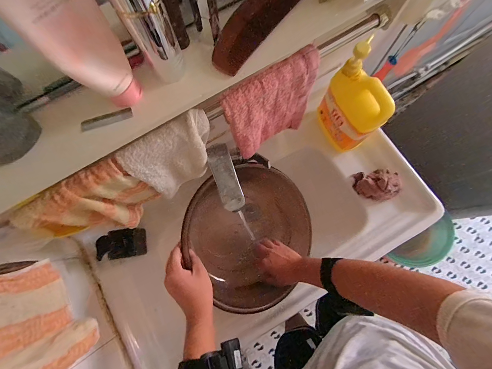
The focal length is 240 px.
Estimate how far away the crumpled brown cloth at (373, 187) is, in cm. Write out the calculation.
Opposite edges: (352, 185), (401, 185)
Actual size: about 12.5 cm
Size in the image = 401 - 352 = 49 px
Distance = focal length * actual size / size in the image = 240 * 12.5 / 49 = 61.2 cm
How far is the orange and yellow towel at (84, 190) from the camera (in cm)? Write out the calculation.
Opposite edges: (9, 221), (158, 193)
Actual size: about 25.4 cm
Size in the image = sqrt((158 - 9)^2 + (221 - 193)^2) = 152 px
Distance = focal length * actual size / size in the image = 240 * 25.4 / 152 = 40.1 cm
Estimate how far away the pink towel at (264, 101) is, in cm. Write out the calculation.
Opposite edges: (224, 116), (320, 58)
Actual size: about 20.7 cm
Size in the image = sqrt((320 - 224)^2 + (116 - 58)^2) = 112 px
Distance = focal length * actual size / size in the image = 240 * 20.7 / 112 = 44.4 cm
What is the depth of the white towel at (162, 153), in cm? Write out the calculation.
Opposite edges: (123, 170), (208, 121)
Actual size: about 16.4 cm
Size in the image = sqrt((208 - 123)^2 + (170 - 121)^2) = 98 px
Distance = focal length * actual size / size in the image = 240 * 16.4 / 98 = 40.2 cm
